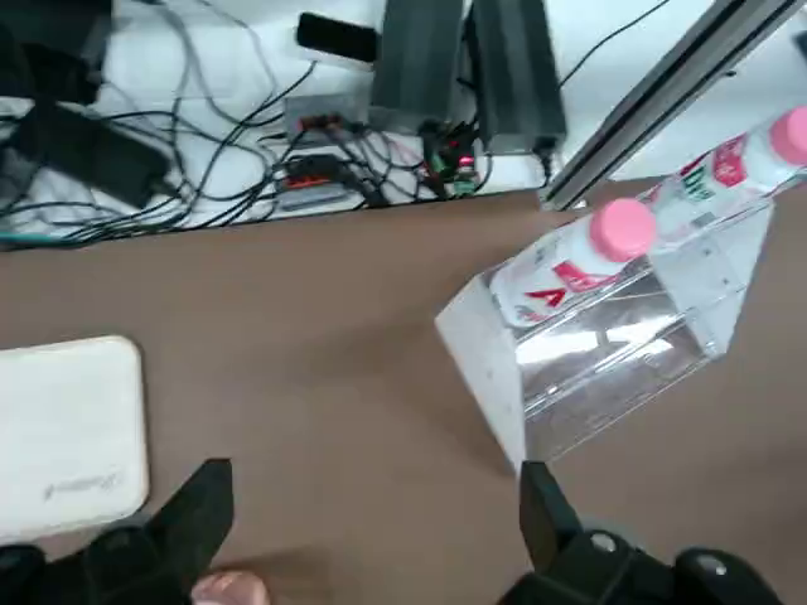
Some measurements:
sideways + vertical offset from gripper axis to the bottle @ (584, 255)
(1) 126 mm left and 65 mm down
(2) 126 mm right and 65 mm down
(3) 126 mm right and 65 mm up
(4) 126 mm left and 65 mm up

(3)

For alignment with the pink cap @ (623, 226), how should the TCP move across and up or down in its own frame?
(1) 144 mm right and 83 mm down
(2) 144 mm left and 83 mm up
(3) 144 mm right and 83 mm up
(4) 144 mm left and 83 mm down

(3)

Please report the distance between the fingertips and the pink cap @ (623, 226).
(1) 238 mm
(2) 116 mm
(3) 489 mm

(1)

